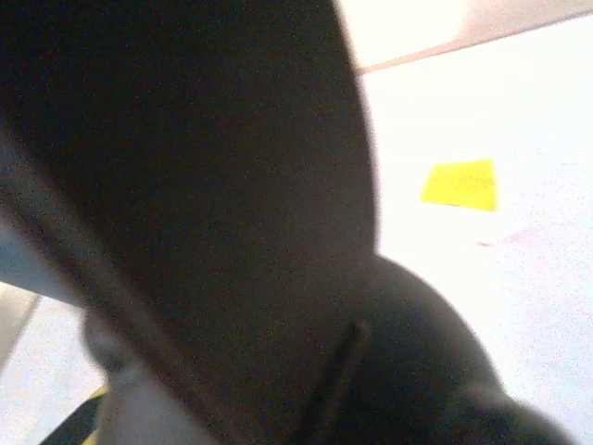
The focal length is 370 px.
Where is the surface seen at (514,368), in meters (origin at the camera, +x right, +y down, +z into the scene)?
(0.143, 0.095, 0.234)

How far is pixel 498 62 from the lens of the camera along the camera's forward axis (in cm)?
35.6

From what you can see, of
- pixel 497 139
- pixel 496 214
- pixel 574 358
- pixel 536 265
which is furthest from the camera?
pixel 497 139

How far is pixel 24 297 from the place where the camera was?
63.7cm

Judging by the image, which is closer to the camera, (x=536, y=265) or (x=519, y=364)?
(x=519, y=364)

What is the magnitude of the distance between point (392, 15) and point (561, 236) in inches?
11.13

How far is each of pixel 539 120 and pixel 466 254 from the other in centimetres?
13.6

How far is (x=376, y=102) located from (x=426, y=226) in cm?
17.6

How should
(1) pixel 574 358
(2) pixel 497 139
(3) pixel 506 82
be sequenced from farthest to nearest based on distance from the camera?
(3) pixel 506 82 > (2) pixel 497 139 > (1) pixel 574 358

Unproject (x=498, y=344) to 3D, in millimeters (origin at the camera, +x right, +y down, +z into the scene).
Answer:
(139, 83, 245)

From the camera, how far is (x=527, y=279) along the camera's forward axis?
255 millimetres

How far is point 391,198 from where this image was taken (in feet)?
1.133

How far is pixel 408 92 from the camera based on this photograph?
0.399m

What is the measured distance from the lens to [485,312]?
0.258 metres

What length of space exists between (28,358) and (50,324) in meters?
0.055

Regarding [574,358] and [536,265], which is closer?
[574,358]

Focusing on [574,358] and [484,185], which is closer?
[574,358]

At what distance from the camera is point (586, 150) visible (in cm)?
27.6

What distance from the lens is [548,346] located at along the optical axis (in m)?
0.230

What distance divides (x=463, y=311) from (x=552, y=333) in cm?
5.4

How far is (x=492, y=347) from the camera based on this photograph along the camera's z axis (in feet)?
0.806

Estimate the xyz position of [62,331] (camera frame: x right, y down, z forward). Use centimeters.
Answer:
(-33.8, 15.8, 52.4)

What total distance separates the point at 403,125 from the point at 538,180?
0.142 m
